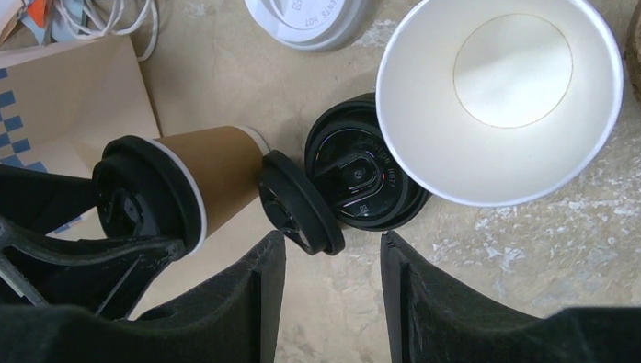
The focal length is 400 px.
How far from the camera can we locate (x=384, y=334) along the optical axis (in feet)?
1.11

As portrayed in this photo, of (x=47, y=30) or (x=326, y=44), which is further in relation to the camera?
(x=47, y=30)

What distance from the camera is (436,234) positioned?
282 millimetres

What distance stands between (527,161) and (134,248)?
0.667 ft

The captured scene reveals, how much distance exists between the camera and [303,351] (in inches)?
15.90

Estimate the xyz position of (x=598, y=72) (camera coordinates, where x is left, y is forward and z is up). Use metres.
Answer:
(-0.096, 0.134, 0.038)

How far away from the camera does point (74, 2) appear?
15.09 inches

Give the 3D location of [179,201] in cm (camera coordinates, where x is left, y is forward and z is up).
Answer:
(8.6, 24.8, -1.3)

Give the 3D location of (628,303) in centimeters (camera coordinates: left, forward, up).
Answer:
(-18.9, 23.2, -7.5)

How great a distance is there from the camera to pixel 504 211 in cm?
25.2

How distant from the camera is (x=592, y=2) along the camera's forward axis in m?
0.20

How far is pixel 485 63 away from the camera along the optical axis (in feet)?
0.74

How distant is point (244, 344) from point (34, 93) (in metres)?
0.32

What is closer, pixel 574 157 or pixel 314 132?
pixel 574 157

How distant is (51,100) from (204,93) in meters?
0.12

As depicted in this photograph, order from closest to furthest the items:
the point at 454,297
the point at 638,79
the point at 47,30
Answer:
the point at 454,297, the point at 638,79, the point at 47,30

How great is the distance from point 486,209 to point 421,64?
0.12 metres

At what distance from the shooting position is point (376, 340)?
1.141ft

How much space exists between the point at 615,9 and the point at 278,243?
0.655 ft

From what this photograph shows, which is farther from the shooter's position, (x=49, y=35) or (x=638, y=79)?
(x=49, y=35)

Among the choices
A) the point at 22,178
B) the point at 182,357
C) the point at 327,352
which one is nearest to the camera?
the point at 182,357

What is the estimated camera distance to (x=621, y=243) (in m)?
0.22

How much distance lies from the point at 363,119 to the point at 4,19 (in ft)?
1.40
